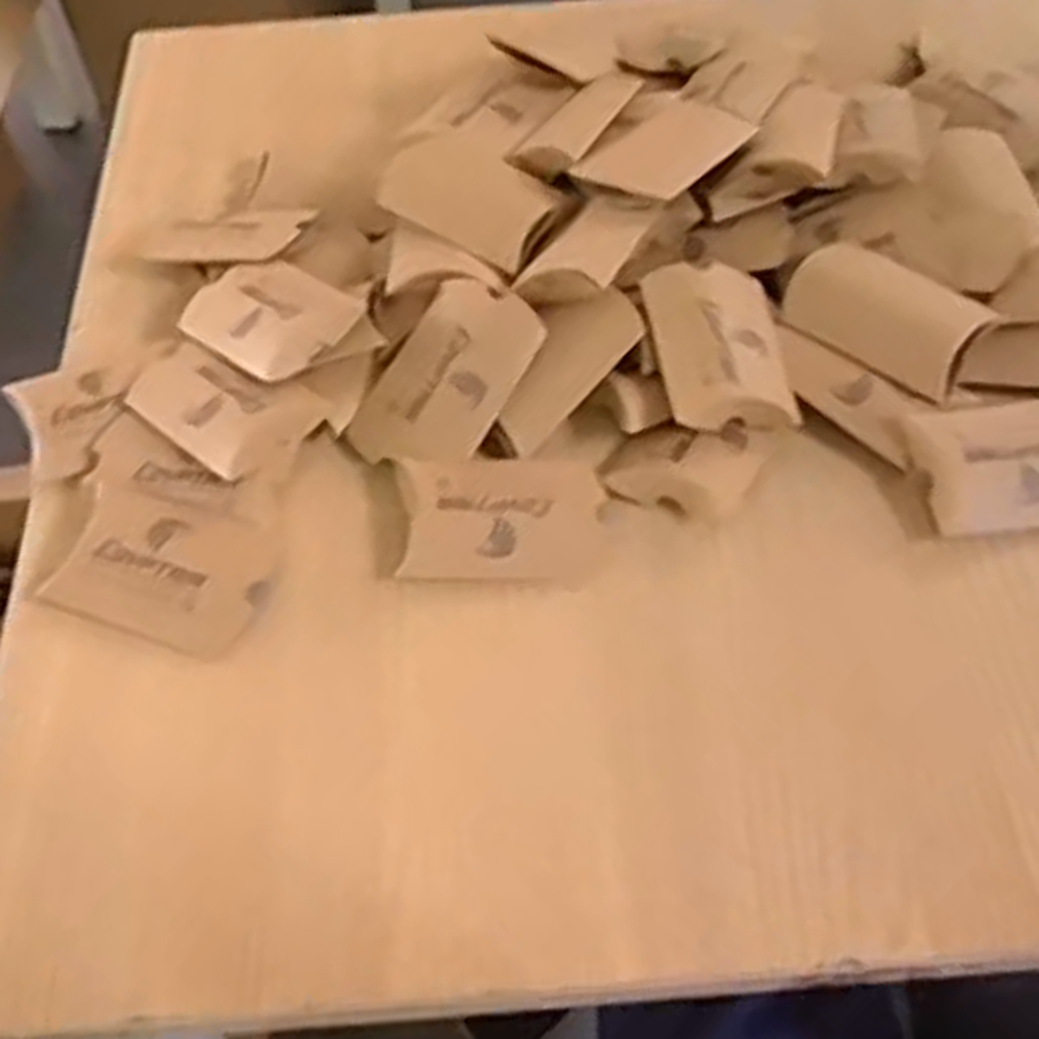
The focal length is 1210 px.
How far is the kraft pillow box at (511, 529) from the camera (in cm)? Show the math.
Opposite edges: (401, 498), (605, 498)
Physical span ≈ 8.6 cm
Span in the image = 605 − 401 = 204 px
Depth = focal length × physical span ÷ span in the image = 1210 × 8.6 ÷ 204 = 51.0 cm
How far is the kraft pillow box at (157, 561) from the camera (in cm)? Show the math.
Opposite edges: (70, 549), (252, 615)
Physical span ≈ 8.0 cm
Span in the image = √((252 − 70)² + (615 − 549)²) = 194 px
Depth = focal length × physical span ÷ span in the image = 1210 × 8.0 ÷ 194 = 49.9 cm
